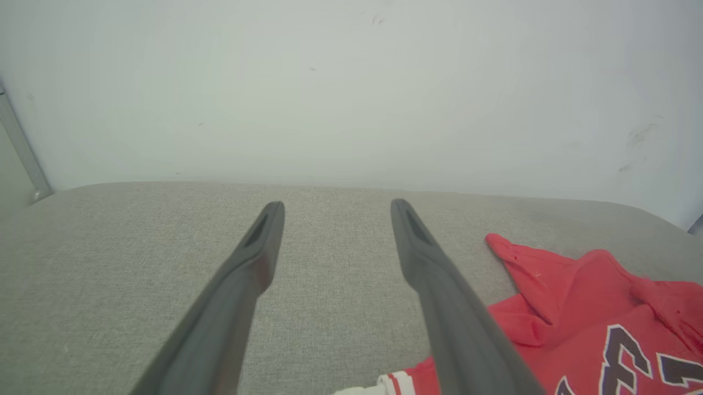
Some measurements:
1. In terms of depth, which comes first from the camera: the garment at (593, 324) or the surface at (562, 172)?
garment at (593, 324)
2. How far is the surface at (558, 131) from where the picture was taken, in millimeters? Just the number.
611
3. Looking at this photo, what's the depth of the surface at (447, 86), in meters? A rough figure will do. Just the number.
0.53
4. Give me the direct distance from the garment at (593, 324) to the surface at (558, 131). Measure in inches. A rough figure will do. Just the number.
21
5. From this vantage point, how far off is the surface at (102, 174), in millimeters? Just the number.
538
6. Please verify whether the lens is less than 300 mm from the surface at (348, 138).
no
